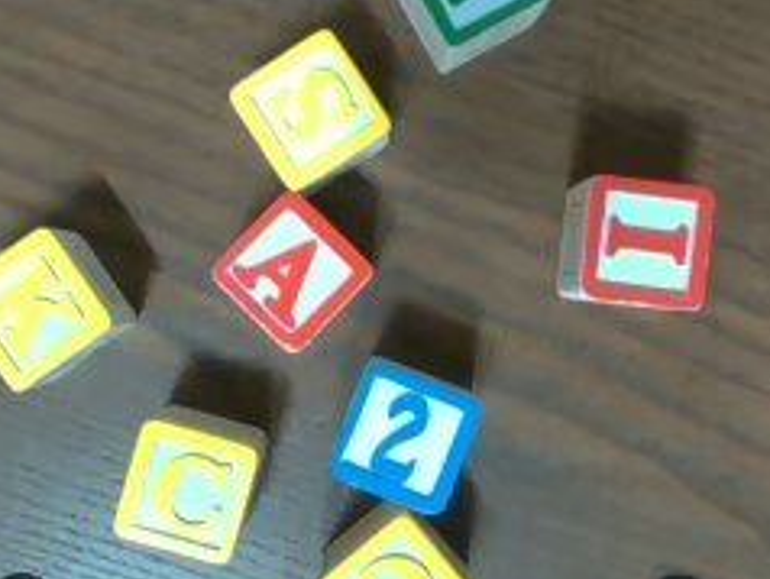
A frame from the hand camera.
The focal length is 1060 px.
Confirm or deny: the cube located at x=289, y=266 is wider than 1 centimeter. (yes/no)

yes

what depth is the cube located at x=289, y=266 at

about 25.6 centimeters

